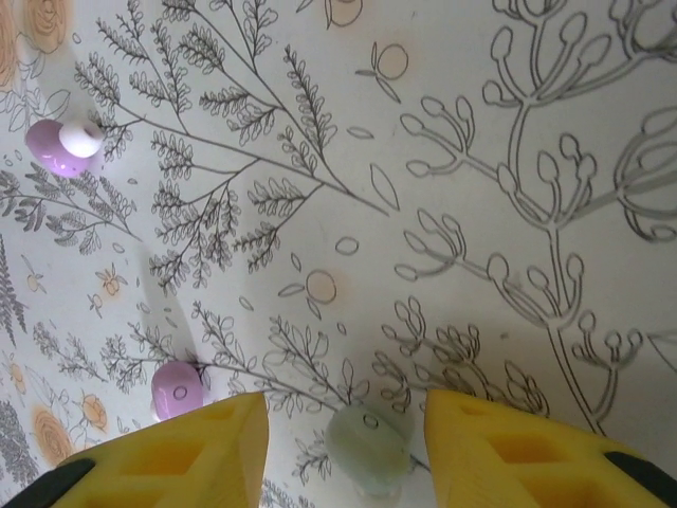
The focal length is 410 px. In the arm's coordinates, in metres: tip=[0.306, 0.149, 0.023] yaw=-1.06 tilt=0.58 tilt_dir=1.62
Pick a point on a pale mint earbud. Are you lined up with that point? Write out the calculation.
Pale mint earbud: pixel (365, 450)
Where the gripper would land: (372, 385)
Gap right in the picture ≈ 0.003 m
Gap up in the picture ≈ -0.012 m
Picture right, in the arm's axes = (cos(yaw), sin(yaw)) = (cos(-1.06), sin(-1.06)) = (0.489, -0.872)
Picture up, in the arm's axes = (-sin(yaw), cos(yaw)) = (0.872, 0.489)
Move = gap right × picture right + gap up × picture up = 0.003 × (0.489, -0.872) + (-0.012) × (0.872, 0.489) = (-0.009, -0.008) m
Target = tip + move = (0.306, 0.149) + (-0.009, -0.008) = (0.297, 0.141) m
Distance to move = √((-0.009)² + (-0.008)²) = 0.012 m
Lined up (within 0.02 m)? 0.012 < 0.02, so yes
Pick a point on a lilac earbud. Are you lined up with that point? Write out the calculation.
Lilac earbud: pixel (177, 388)
Where the gripper would land: (372, 385)
Gap right in the picture ≈ -0.063 m
Gap up in the picture ≈ -0.012 m
Picture right, in the arm's axes = (cos(yaw), sin(yaw)) = (cos(-1.06), sin(-1.06)) = (0.489, -0.872)
Picture up, in the arm's axes = (-sin(yaw), cos(yaw)) = (0.872, 0.489)
Move = gap right × picture right + gap up × picture up = -0.063 × (0.489, -0.872) + (-0.012) × (0.872, 0.489) = (-0.041, 0.049) m
Target = tip + move = (0.306, 0.149) + (-0.041, 0.049) = (0.265, 0.198) m
Distance to move = √((-0.041)² + 0.049²) = 0.064 m
Lined up (within 0.02 m)? 0.064 ≥ 0.02, so no
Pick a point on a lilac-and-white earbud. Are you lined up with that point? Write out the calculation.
Lilac-and-white earbud: pixel (66, 145)
Where the gripper would land: (372, 385)
Gap right in the picture ≈ -0.102 m
Gap up in the picture ≈ 0.063 m
Picture right, in the arm's axes = (cos(yaw), sin(yaw)) = (cos(-1.06), sin(-1.06)) = (0.489, -0.872)
Picture up, in the arm's axes = (-sin(yaw), cos(yaw)) = (0.872, 0.489)
Move = gap right × picture right + gap up × picture up = -0.102 × (0.489, -0.872) + 0.063 × (0.872, 0.489) = (0.005, 0.120) m
Target = tip + move = (0.306, 0.149) + (0.005, 0.120) = (0.311, 0.269) m
Distance to move = √(0.005² + 0.120²) = 0.120 m
Lined up (within 0.02 m)? 0.120 ≥ 0.02, so no
